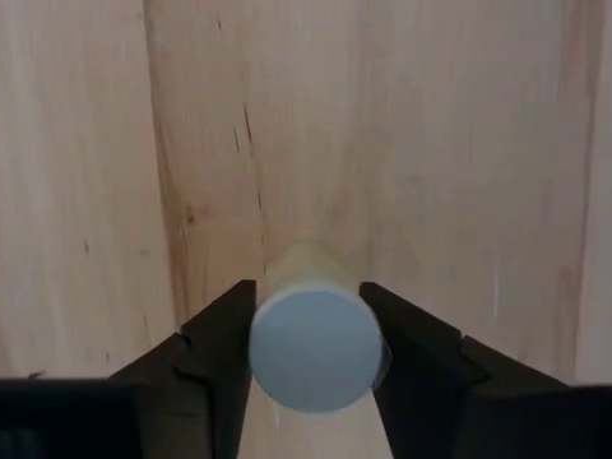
the wooden table at pixel column 32, row 191 rearward offset from point column 304, row 351 (centimeters) ... 5.4
camera range to point column 321, row 134 (centimeters) ... 13.5
d(the wooden table at pixel column 32, row 191, point column 56, row 73) (centimeters) ... 4.1
